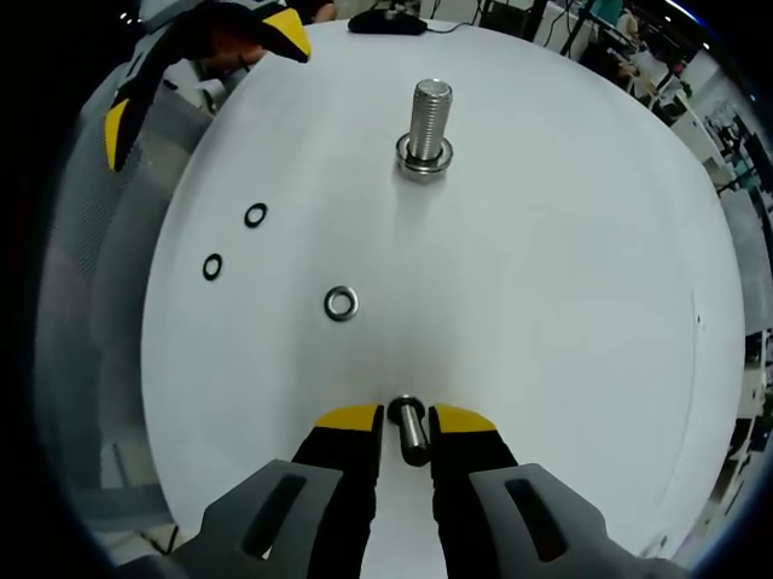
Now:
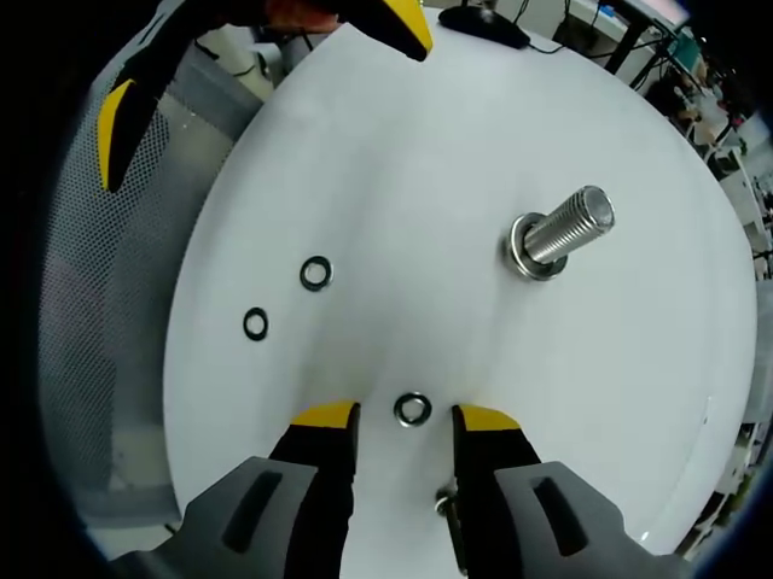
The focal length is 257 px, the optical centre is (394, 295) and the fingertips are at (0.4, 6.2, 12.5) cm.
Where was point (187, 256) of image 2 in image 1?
[156, 255]
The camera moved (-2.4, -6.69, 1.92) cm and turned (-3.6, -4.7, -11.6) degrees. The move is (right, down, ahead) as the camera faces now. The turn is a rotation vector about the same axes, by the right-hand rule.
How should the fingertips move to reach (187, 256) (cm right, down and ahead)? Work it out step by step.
Same point in image 1: (156, 255)
Lens distortion: too large to triangulate
Depth ≈ 14.2 cm
Right of the camera ≈ -15.2 cm
Down from the camera ≈ -2.9 cm
Offset = (right, down, depth) - fingertips = (-15.2, -2.9, 14.2) - (0.4, 6.2, 12.5) = (-15.6, -9.1, 1.7) cm
Is that point where the fingertips would close? no
